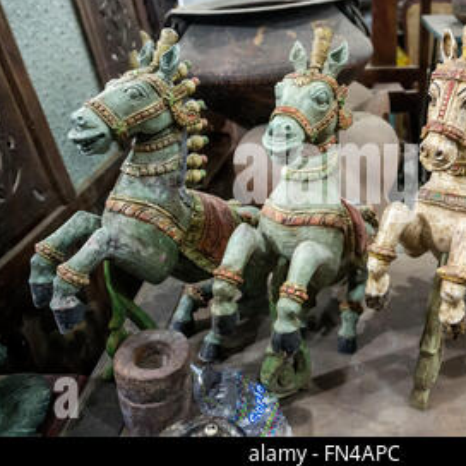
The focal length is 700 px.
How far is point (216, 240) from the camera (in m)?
1.046
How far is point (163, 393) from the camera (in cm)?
91.1
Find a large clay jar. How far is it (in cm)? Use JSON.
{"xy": [261, 45], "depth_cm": 127.4}
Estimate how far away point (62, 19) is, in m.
1.360
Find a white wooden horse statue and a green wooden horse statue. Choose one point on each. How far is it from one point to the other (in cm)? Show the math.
White wooden horse statue: at (456, 206), depth ≈ 91.6 cm
Green wooden horse statue: at (300, 221), depth ≈ 95.8 cm
Gap in the image plane ≈ 20.8 cm
Depth gap = 95.8 - 91.6 = 4.2 cm
Straight-line distance = √(gap in the image plane² + depth gap²) = √(20.8² + 4.2²) = 21.2 cm
